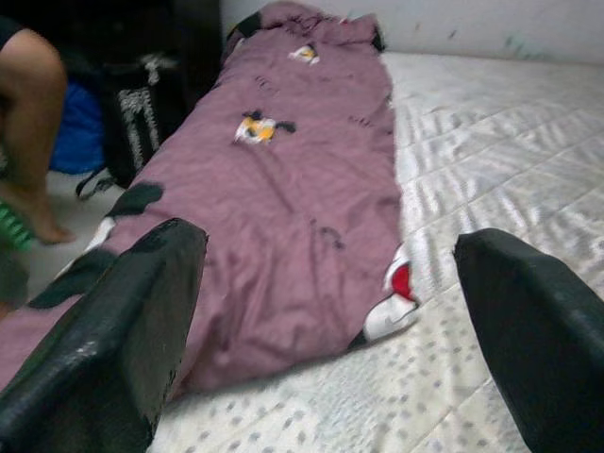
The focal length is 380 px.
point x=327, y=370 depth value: 0.36 m
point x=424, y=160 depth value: 0.69 m
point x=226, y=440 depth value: 0.31 m
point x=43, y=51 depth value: 0.77 m
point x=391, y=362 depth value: 0.36 m
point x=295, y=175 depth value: 0.58 m
